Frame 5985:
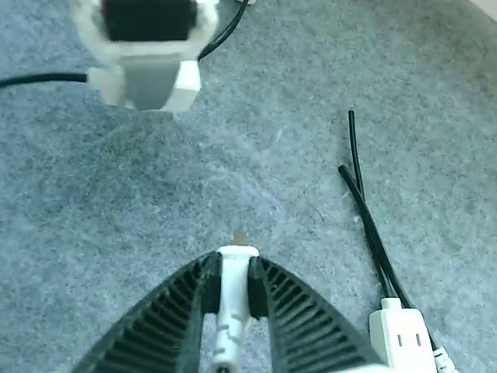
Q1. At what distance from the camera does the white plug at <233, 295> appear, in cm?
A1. 12.0 cm

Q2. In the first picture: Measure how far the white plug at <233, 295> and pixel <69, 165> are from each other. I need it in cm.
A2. 14.5 cm

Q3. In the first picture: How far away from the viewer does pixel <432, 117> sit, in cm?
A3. 30.1 cm

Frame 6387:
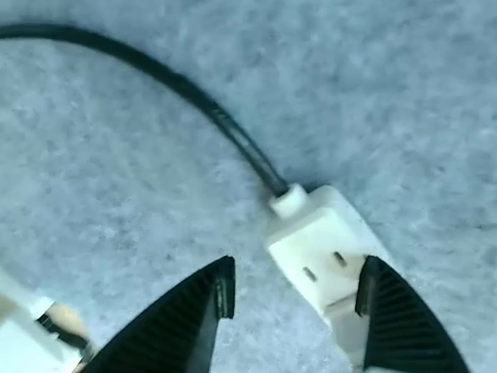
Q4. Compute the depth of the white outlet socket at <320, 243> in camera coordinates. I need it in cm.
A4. 11.6 cm

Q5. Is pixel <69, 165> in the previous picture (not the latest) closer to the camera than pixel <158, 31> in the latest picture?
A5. no

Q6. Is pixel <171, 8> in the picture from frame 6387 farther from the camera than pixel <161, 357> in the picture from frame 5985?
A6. yes

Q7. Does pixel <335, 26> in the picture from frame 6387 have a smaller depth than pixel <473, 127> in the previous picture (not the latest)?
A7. yes

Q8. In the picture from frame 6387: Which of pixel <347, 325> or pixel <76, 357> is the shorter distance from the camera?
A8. pixel <347, 325>

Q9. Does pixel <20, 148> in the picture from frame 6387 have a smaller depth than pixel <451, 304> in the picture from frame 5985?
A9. yes

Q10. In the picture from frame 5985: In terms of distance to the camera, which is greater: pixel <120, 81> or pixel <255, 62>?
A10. pixel <255, 62>

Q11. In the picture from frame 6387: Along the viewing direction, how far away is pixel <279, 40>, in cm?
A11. 10.4 cm

